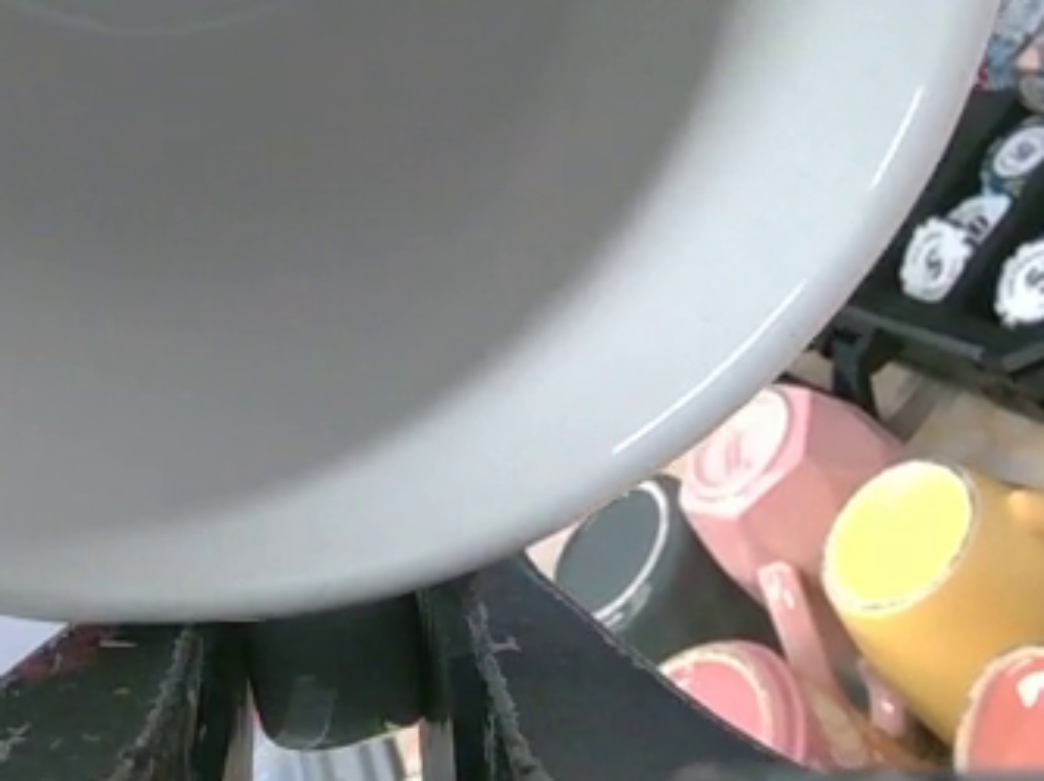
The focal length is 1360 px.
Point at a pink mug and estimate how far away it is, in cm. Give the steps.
Pixel: (779, 467)
Edge pixels: (710, 549), (854, 406)
Apparent size = √((854 − 710)² + (549 − 406)²) = 203 px
Actual size ≈ 7.3 cm
Distance = focal length × actual size ÷ apparent size = 1360 × 7.3 ÷ 203 = 48.9 cm
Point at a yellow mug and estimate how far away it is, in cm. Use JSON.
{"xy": [970, 570], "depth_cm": 39.1}
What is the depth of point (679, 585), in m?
0.525
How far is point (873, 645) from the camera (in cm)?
40.9
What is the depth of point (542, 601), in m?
0.101
